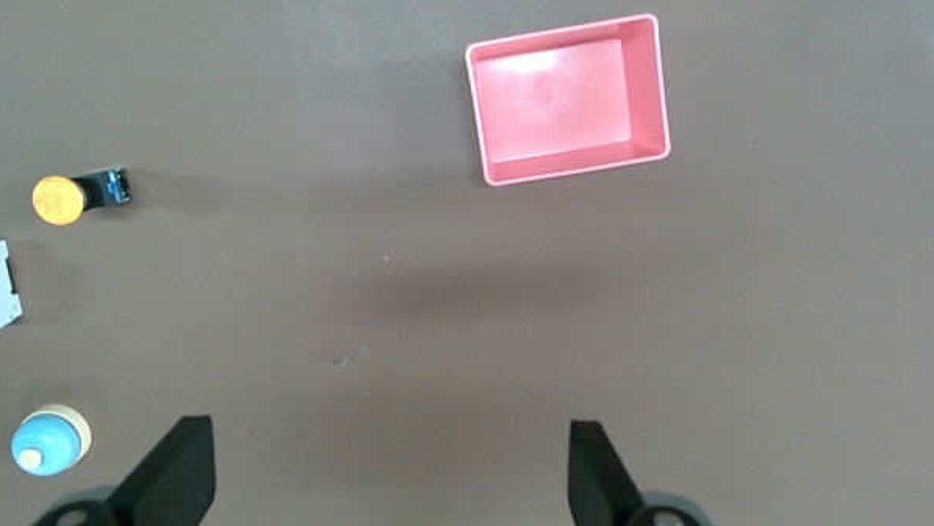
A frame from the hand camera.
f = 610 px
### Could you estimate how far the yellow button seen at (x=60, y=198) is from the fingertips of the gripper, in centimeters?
Approx. 42.2 centimeters

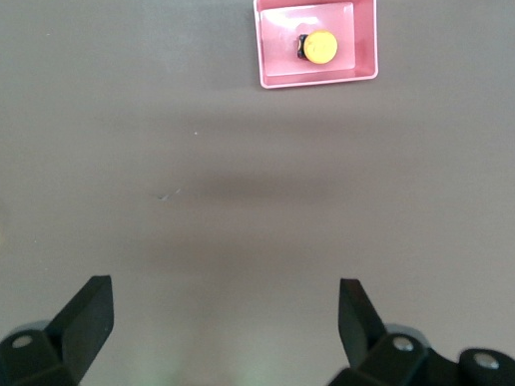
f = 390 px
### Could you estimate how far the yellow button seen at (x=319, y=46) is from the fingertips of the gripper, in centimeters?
Approx. 34.4 centimeters

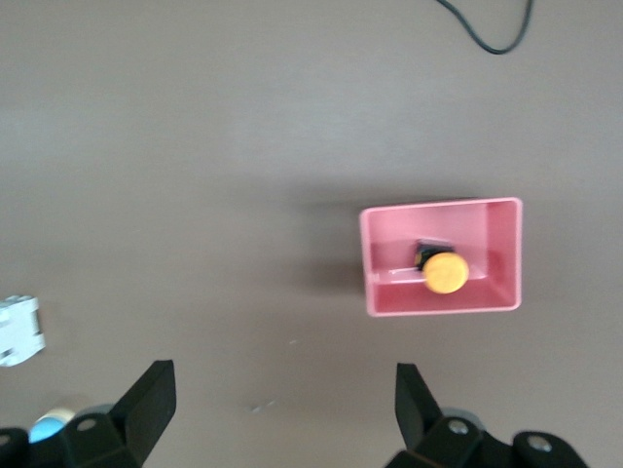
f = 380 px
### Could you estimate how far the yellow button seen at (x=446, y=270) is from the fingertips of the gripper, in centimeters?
Approx. 22.7 centimeters

